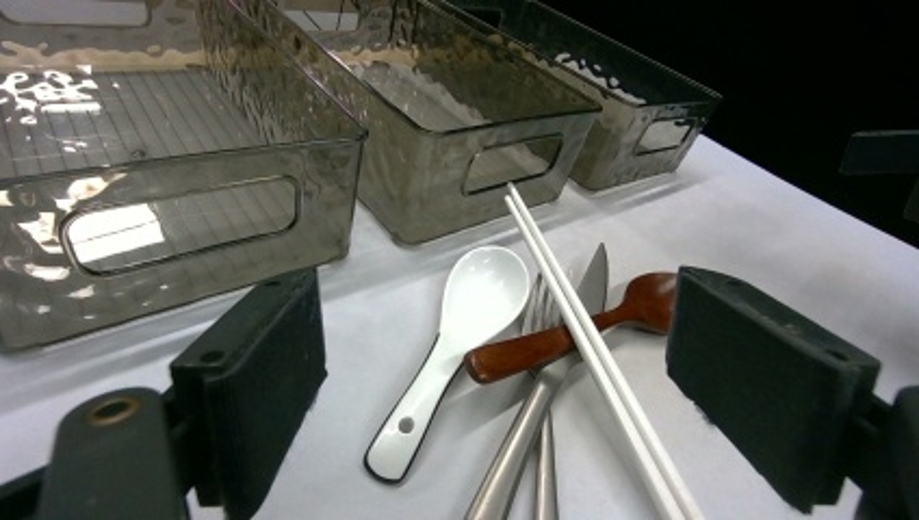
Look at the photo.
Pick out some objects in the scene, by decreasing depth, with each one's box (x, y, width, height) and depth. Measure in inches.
1. clear gray plastic bin: [284, 0, 316, 245], 16.9 in
2. clear gray plastic bin: [0, 0, 366, 351], 14.1 in
3. clear gray plastic bin: [438, 0, 282, 191], 14.1 in
4. brown wooden spoon: [464, 273, 212, 111], 10.4 in
5. silver metal fork: [466, 275, 95, 245], 10.2 in
6. white spoon: [364, 245, 165, 238], 9.8 in
7. white chopstick: [505, 184, 197, 334], 7.3 in
8. silver metal knife: [466, 243, 143, 277], 6.9 in

